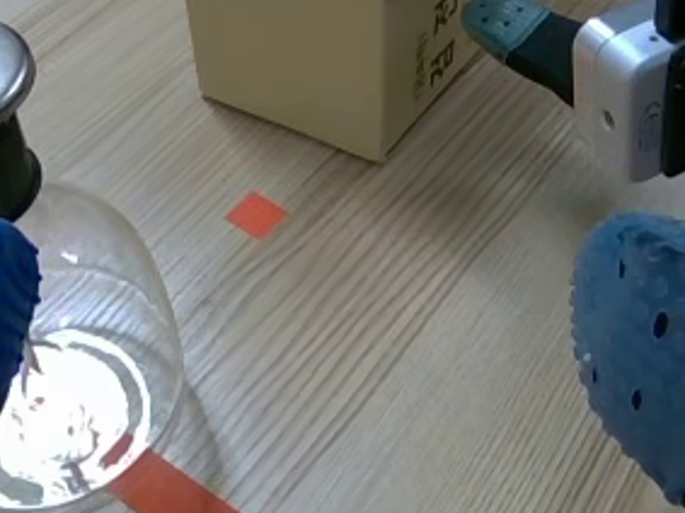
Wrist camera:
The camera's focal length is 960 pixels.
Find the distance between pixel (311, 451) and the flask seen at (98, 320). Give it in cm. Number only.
9.1
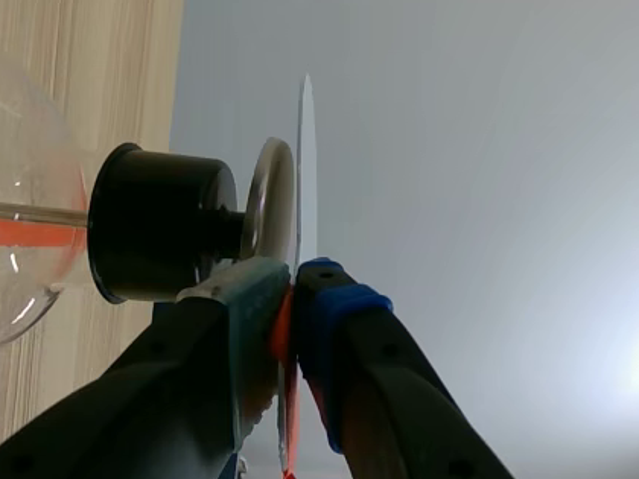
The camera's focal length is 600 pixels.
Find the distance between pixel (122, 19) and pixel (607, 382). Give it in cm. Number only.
175.1
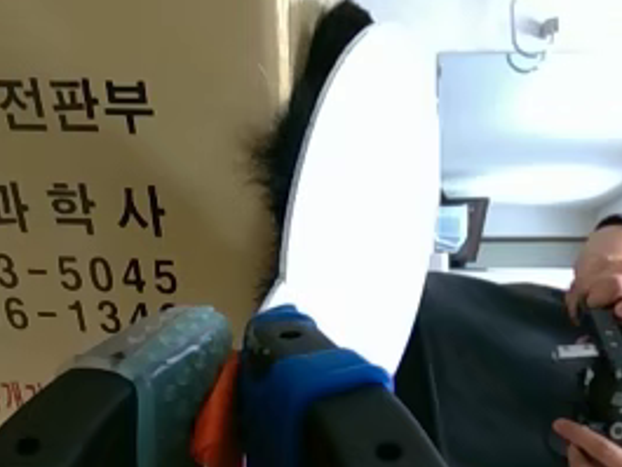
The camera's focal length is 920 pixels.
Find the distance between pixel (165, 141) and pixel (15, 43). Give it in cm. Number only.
2.3
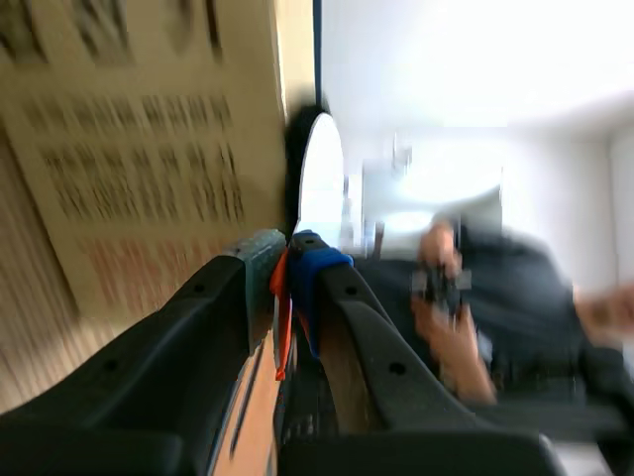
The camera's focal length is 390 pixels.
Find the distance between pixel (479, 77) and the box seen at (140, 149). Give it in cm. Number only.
209.8
